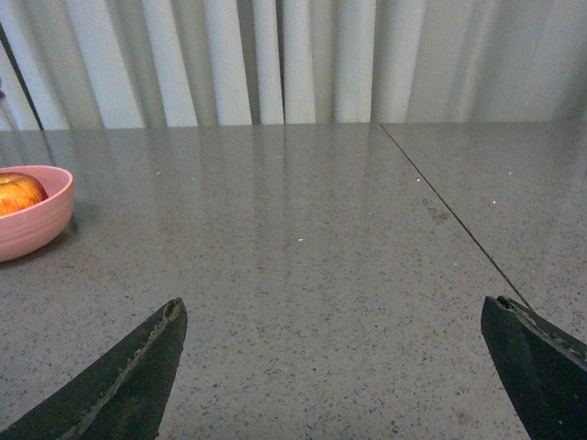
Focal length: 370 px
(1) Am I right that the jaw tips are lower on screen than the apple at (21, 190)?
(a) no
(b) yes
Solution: b
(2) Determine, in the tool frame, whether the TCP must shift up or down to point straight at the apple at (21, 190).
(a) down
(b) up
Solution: a
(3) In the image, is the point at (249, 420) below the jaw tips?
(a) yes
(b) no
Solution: a
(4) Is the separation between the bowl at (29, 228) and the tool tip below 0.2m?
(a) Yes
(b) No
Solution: b
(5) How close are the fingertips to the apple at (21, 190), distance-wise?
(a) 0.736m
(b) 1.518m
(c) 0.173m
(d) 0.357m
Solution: d
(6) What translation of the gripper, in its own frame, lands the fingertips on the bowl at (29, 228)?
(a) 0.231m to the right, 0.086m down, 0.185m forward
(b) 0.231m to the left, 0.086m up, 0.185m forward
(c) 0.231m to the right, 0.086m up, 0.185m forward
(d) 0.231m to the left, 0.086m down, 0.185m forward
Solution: d
